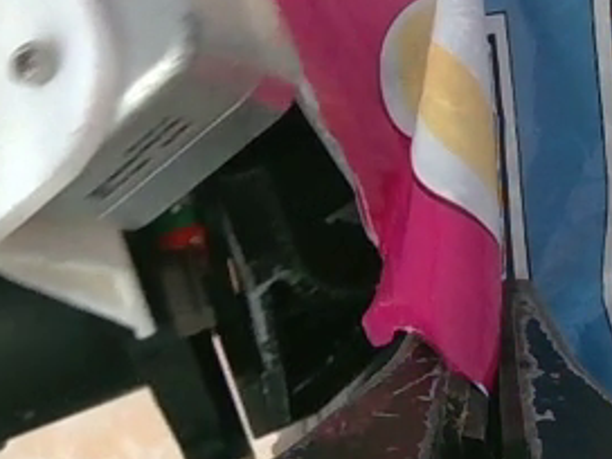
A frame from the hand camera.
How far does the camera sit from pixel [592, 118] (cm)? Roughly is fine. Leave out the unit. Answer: 15
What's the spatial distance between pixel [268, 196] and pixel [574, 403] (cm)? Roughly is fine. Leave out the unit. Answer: 10
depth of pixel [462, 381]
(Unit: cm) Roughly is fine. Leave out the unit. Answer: 10
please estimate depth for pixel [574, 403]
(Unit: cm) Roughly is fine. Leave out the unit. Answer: 9
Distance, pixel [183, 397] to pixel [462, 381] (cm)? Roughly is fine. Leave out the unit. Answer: 11
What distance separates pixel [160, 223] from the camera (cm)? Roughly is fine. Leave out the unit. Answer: 18
